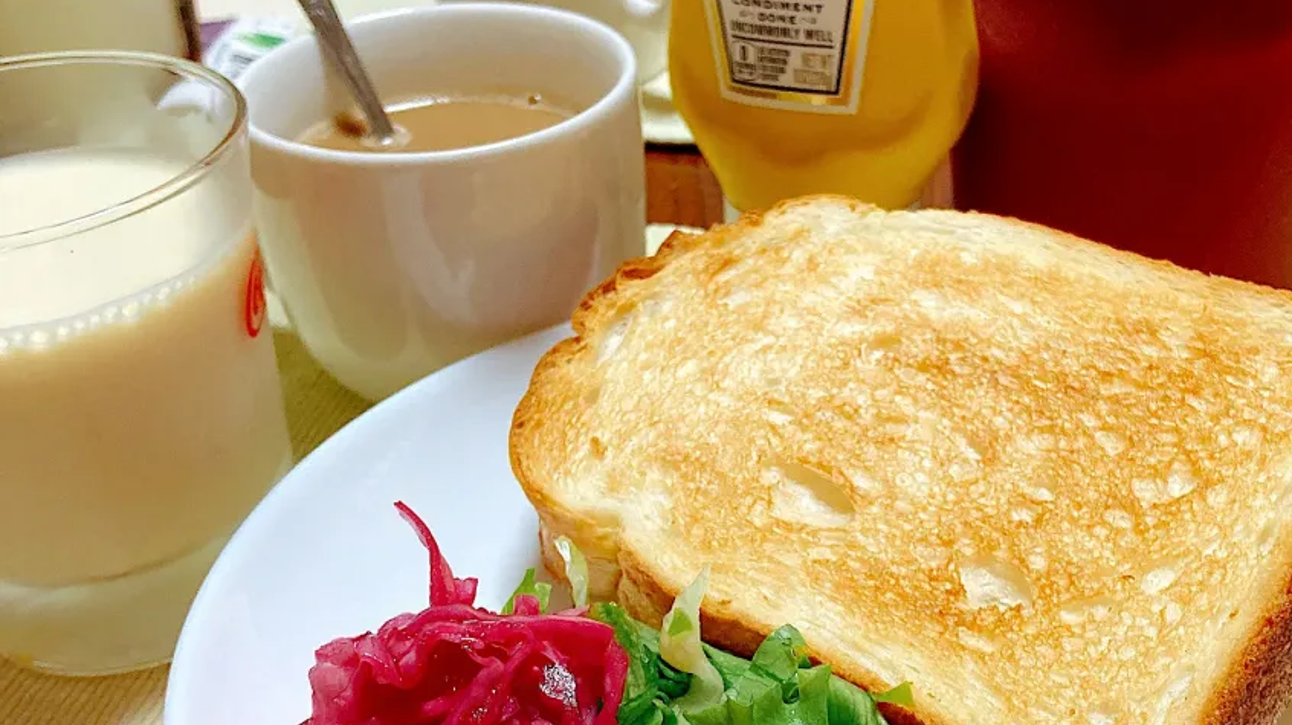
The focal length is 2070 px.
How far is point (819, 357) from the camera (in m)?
0.45
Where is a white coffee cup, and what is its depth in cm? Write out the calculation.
Pixel: (445, 209)
Endpoints: (277, 292), (634, 75)
Size in pixels = sqrt((634 - 277)^2 + (292 - 75)^2) = 418 px
Real size ≈ 9.8 cm
Distance = focal length * real size / size in pixels = 2070 * 9.8 / 418 = 48.5 cm
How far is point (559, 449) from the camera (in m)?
0.45
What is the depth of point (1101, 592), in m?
0.40
